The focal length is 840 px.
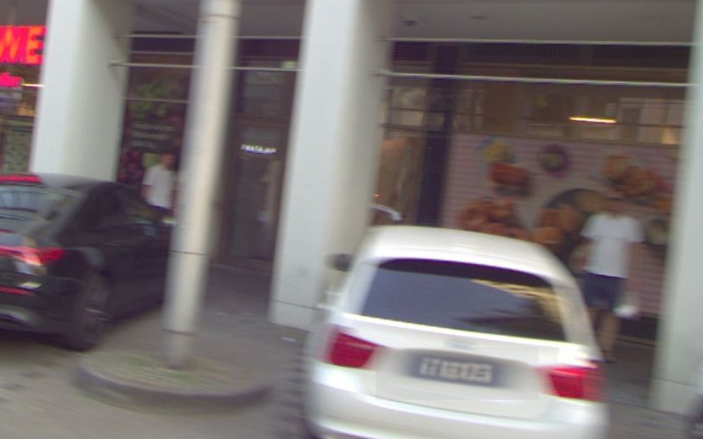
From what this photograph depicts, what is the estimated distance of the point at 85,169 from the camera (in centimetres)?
1125

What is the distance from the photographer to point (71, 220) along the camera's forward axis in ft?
23.1

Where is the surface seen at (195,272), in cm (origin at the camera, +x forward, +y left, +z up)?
(635, 120, -39)

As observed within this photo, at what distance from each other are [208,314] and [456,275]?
200 inches

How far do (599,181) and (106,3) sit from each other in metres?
7.07

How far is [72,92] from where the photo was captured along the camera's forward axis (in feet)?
35.8

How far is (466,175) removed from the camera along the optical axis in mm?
12344

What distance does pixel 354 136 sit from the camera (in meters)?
9.42

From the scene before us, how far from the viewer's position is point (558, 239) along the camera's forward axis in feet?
38.6

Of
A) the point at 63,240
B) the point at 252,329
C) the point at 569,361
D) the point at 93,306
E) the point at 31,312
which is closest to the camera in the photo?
the point at 569,361

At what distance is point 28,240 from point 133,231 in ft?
6.15

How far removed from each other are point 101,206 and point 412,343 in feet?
13.0

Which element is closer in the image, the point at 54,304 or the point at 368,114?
the point at 54,304

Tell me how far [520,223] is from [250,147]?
16.4 feet

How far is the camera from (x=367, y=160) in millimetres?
9779

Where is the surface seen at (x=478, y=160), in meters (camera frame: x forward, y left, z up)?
(12.29, -1.80, 0.83)

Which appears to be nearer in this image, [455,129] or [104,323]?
[104,323]

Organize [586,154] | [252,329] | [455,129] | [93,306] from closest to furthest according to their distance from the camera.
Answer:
[93,306], [252,329], [586,154], [455,129]

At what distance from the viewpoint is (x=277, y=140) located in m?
15.3

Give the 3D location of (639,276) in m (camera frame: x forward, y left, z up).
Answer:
(9.56, -3.15, -0.60)

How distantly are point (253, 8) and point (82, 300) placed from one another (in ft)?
19.1

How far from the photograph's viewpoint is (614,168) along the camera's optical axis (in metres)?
11.5

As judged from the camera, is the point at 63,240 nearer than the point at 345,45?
Yes
